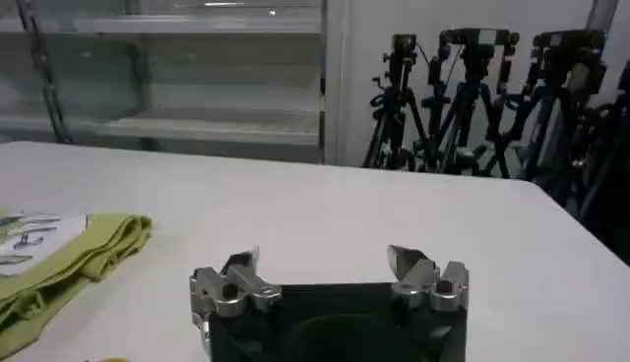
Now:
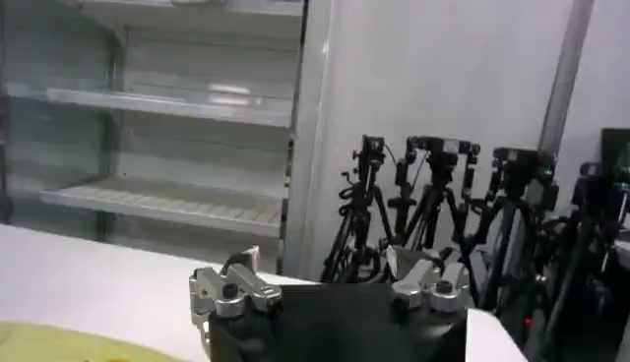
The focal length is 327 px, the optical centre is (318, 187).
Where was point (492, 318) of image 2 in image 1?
[531, 186]
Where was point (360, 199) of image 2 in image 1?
[392, 104]
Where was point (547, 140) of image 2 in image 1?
[597, 20]
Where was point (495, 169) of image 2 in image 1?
[534, 60]
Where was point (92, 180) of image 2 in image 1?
[132, 113]
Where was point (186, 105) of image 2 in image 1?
[212, 22]
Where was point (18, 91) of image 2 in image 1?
[50, 28]
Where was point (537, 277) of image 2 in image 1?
[574, 163]
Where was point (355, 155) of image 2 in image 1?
[386, 58]
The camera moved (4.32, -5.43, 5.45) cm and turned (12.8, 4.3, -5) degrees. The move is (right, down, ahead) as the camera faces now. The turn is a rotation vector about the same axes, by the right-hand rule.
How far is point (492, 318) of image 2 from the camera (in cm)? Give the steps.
Same point in image 1: (531, 186)
Lens distortion: small
Corrected for the turn = (531, 186) rotated by (-12.8, -4.3, 5) degrees = (499, 276)
Shift in y = 276 - 318 = -42 px
Pixels from centre = 276 - 187 = 89 px
Depth = (focal length * move down - pixels from centre * move ahead) / shift = (327 * (-5.43) - 89 * 5.45) / (-42) = (-1775.61 - 485.05) / (-42) = -2260.66 / (-42) = 53.8 cm
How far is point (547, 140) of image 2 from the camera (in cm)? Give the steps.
Same point in image 1: (597, 20)
Lens distortion: small
Corrected for the turn = (597, 20) rotated by (-12.8, -4.3, 5) degrees = (548, 130)
Shift in y = 130 - 140 = -10 px
Pixels from centre = 130 - 187 = -57 px
Depth = (focal length * move down - pixels from centre * move ahead) / shift = (327 * (-5.43) - (-57) * 5.45) / (-10) = (-1775.61 - (-310.65)) / (-10) = -1464.96 / (-10) = 146.5 cm
